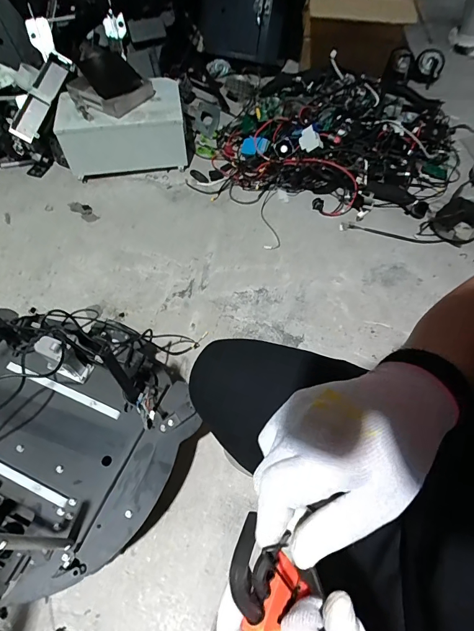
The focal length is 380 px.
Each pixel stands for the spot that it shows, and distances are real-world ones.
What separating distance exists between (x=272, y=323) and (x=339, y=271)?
0.273 meters

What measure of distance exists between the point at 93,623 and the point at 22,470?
338 millimetres

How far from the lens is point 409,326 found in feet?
3.513

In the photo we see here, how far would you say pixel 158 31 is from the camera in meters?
1.359

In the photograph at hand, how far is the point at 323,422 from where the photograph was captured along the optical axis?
0.223 metres

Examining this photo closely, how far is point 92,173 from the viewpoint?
1.345 meters

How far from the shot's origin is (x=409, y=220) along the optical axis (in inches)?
48.93

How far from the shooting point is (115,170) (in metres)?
1.344

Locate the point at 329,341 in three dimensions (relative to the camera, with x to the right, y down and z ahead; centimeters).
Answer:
(26.3, 7.3, 107.0)

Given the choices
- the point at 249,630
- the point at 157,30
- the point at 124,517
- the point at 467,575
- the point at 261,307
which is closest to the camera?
the point at 249,630

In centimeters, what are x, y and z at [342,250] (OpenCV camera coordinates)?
(33.6, -20.7, 120.0)

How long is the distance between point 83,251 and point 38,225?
201 millimetres

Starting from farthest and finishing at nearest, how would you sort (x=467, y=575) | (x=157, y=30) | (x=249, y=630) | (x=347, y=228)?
(x=157, y=30)
(x=347, y=228)
(x=467, y=575)
(x=249, y=630)

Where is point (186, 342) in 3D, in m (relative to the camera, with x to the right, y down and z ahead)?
(-0.141, 0.075, 1.047)

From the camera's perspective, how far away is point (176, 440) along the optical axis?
0.762 meters

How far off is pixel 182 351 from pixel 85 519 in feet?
1.516

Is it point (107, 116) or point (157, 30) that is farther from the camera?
point (157, 30)

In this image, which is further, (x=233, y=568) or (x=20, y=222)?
(x=20, y=222)

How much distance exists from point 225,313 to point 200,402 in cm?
63.0

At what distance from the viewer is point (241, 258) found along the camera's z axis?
119.5 centimetres

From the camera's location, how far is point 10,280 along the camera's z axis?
117.5 centimetres

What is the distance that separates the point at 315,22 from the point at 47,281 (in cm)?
123.3

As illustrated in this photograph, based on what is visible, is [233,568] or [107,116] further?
[107,116]
